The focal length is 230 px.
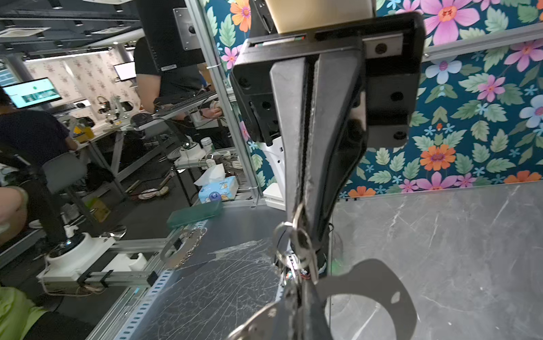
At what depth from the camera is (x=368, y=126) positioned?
13.6 centimetres

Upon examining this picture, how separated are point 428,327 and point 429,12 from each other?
0.667 meters

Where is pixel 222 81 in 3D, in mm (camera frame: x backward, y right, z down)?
(-727, -147, -260)

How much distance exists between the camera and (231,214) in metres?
0.871

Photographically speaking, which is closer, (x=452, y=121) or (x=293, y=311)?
(x=293, y=311)

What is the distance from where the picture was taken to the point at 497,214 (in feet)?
1.756

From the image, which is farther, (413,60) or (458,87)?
(458,87)

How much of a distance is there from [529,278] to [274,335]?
24.82 inches

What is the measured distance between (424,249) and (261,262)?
418mm

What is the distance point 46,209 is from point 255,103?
3.047 feet

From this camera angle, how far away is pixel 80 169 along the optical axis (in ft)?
7.797

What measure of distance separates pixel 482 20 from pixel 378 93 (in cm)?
66.7

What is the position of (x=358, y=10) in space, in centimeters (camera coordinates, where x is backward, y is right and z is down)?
(-10.9, 4.4, -7.5)

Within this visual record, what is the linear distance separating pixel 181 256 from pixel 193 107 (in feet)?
1.607

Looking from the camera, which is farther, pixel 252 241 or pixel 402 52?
pixel 252 241

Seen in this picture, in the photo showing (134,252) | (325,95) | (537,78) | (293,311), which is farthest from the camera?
(134,252)

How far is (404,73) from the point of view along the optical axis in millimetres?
111

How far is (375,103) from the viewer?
0.129 m

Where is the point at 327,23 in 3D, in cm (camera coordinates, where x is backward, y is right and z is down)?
(-11.8, 3.1, -7.4)

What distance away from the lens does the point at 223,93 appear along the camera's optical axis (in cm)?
73.7

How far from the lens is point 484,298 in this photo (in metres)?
0.405

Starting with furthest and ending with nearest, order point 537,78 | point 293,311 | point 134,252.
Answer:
point 134,252 > point 537,78 > point 293,311

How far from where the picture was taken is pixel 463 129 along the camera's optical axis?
627mm
